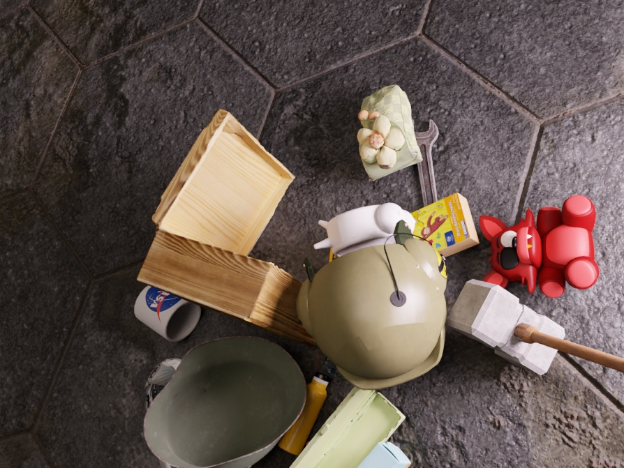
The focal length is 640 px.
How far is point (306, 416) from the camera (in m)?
1.114
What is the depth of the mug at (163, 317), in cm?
127.0
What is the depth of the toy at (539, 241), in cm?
106.0
